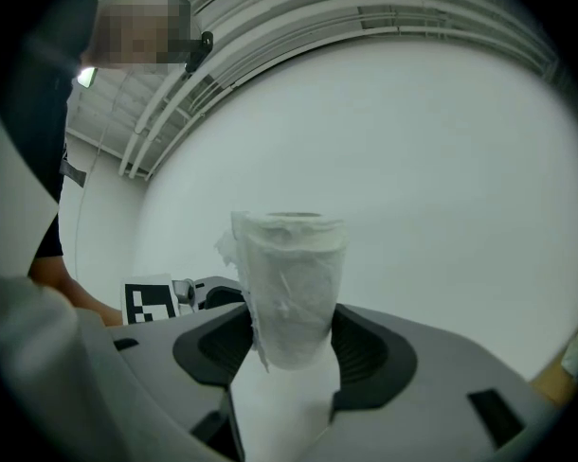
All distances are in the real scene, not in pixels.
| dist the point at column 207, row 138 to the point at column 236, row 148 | 19 inches |
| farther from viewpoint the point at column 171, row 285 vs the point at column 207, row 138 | the point at column 207, row 138 |
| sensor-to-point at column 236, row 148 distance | 23 inches |
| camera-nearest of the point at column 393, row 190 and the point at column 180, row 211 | the point at column 393, row 190 |
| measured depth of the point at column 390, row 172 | 11 inches |
